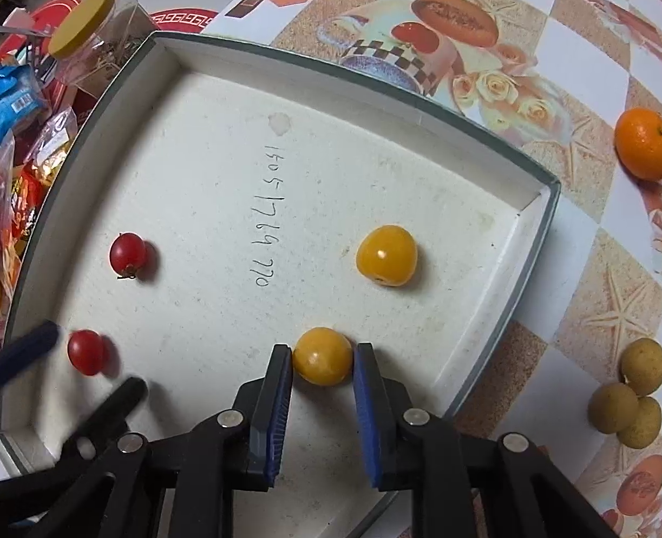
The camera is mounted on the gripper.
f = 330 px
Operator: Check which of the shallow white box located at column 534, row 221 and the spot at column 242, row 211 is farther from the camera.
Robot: the spot at column 242, row 211
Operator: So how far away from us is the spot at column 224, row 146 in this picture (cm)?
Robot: 14.9 centimeters
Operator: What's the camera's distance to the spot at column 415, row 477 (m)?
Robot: 0.061 meters
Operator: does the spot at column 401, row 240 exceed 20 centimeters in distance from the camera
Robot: nope
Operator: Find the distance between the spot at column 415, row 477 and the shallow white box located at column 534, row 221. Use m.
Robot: 0.096 meters
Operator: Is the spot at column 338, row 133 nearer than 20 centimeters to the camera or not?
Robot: yep
